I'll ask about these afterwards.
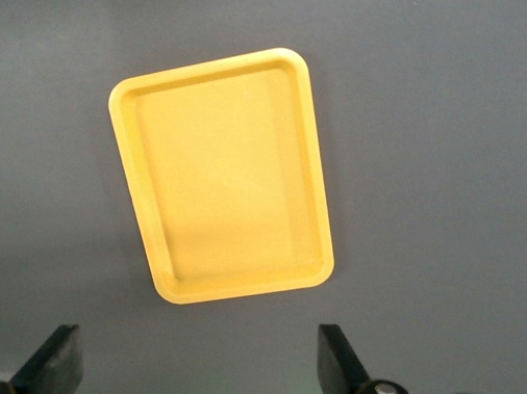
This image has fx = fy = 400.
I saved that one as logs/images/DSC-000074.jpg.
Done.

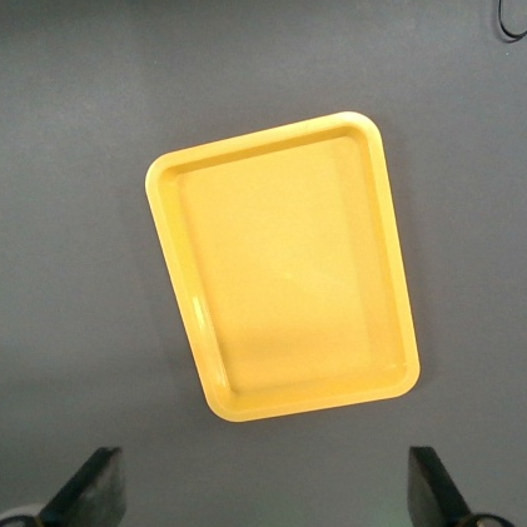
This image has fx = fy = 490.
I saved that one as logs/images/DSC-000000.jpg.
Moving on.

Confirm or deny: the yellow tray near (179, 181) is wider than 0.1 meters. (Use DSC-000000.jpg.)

yes

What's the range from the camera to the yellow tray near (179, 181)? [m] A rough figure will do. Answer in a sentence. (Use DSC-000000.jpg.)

The depth is 0.56 meters.

